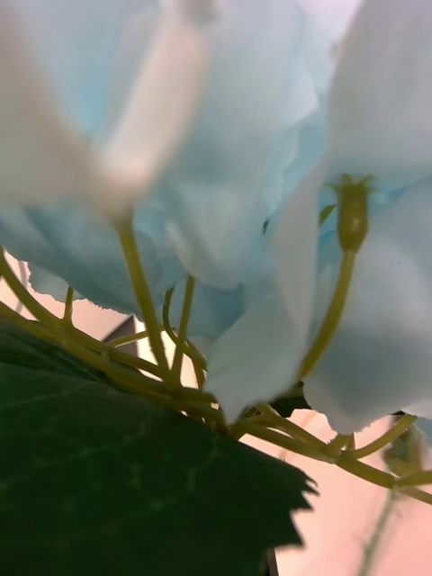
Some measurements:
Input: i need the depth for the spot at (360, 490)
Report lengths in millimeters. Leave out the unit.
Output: 381
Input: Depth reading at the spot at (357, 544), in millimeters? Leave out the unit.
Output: 353
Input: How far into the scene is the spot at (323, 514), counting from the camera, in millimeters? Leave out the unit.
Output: 390
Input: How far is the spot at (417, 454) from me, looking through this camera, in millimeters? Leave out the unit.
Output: 347
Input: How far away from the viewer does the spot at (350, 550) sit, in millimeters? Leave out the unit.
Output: 354
